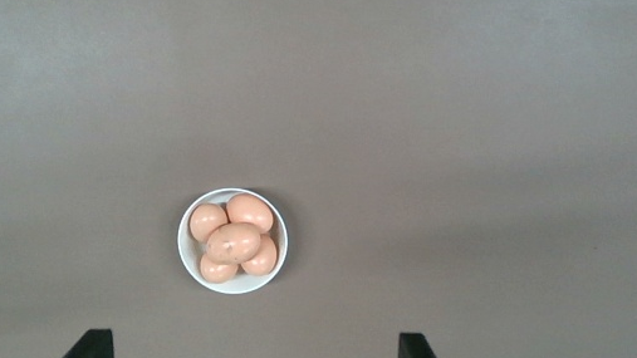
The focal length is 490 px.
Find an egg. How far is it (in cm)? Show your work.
Pixel: (245, 209)
Opposite edges: (227, 203), (273, 220)
Size in the image = sqrt((273 - 227)^2 + (220 - 203)^2) = 49 px
True size ≈ 5.2 cm
Distance from the camera = focal length * true size / size in the image = 490 * 5.2 / 49 = 52.0 cm
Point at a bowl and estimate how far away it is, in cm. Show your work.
Pixel: (190, 249)
Opposite edges: (177, 241), (287, 241)
Size in the image = 287 - 177 = 110 px
True size ≈ 11.8 cm
Distance from the camera = focal length * true size / size in the image = 490 * 11.8 / 110 = 52.6 cm
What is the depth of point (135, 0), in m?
0.526
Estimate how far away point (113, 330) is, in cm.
58.5
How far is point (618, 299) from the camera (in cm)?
57.5
